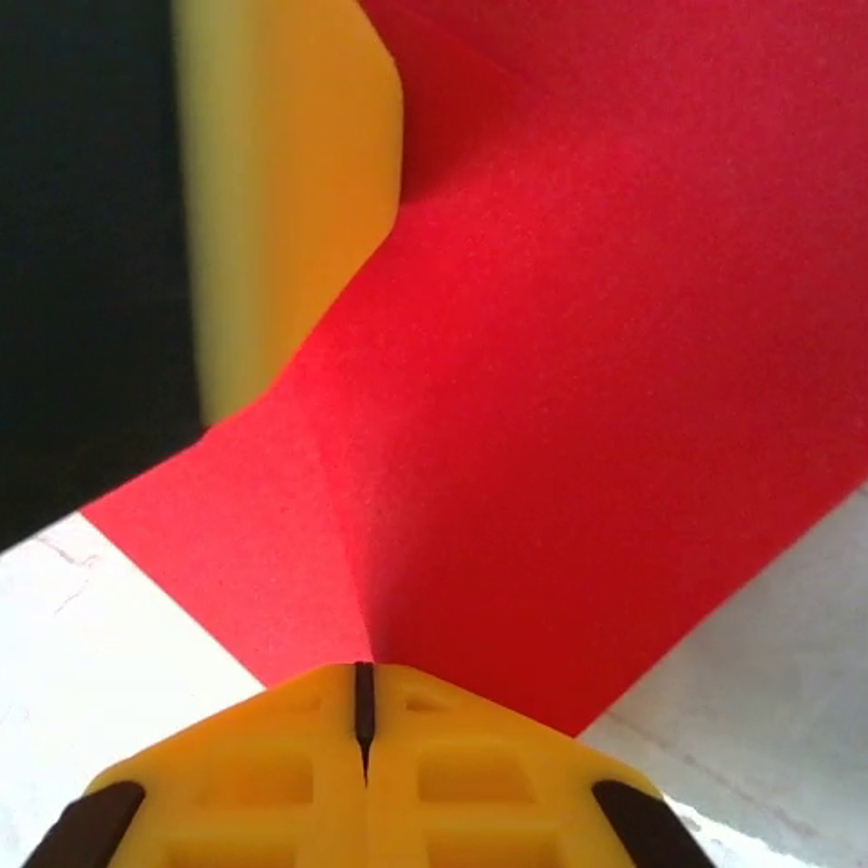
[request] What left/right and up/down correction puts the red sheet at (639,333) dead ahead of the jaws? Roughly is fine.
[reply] 26 millimeters right, 51 millimeters up
